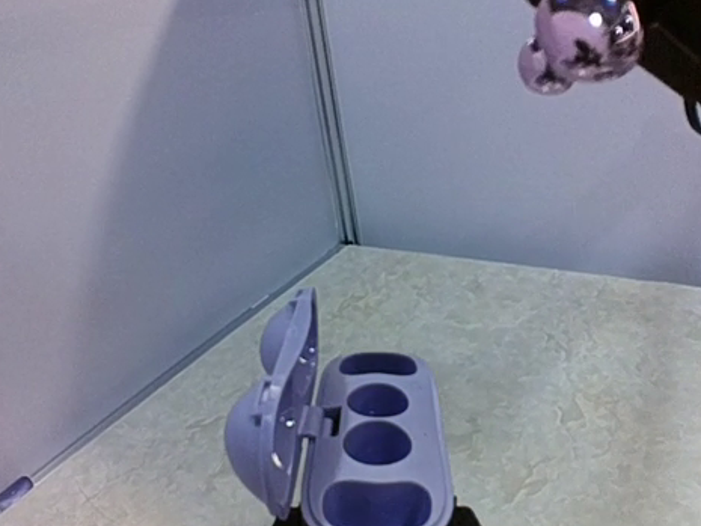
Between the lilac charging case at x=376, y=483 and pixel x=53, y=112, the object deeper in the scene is pixel x=53, y=112.
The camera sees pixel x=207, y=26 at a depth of 28.1 inches.
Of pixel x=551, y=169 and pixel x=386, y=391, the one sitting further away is pixel x=551, y=169.
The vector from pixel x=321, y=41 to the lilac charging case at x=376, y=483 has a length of 37.6 inches.
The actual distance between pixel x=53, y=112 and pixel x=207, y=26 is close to 11.4 inches.
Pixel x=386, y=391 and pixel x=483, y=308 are 25.5 inches apart.
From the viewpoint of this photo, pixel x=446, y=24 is 31.0 inches away.
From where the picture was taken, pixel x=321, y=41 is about 36.2 inches away.
